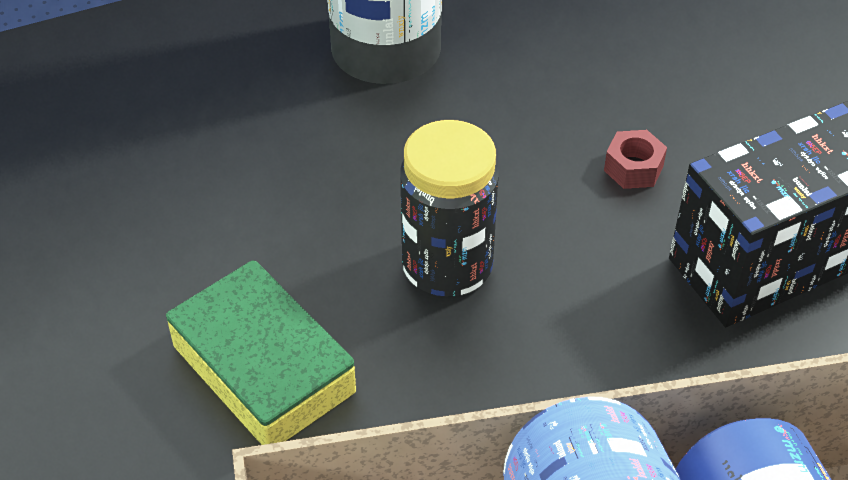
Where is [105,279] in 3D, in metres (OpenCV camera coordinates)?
(-0.218, 0.027, 0.906)

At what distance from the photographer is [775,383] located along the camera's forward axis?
71.9 centimetres

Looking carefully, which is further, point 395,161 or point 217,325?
point 395,161

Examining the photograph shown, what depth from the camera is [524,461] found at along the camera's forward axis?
66.9 centimetres

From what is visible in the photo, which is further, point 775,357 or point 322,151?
point 322,151

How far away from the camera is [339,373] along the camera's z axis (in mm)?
815

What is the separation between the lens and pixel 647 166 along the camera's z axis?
3.104 ft

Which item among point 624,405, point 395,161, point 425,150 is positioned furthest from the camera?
point 395,161

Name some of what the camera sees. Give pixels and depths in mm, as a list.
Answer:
- sponge (262, 353): 823 mm

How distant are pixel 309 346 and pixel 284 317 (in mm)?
28

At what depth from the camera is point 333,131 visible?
998 millimetres

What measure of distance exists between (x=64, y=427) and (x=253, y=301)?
141mm

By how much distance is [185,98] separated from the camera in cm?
102.1

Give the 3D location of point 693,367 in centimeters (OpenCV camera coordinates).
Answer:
(17.5, 8.3, 85.8)

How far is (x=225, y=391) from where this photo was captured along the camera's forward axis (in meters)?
0.821

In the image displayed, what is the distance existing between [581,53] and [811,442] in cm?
39.8

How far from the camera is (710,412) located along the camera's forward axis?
2.394 feet

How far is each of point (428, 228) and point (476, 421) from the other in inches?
7.13
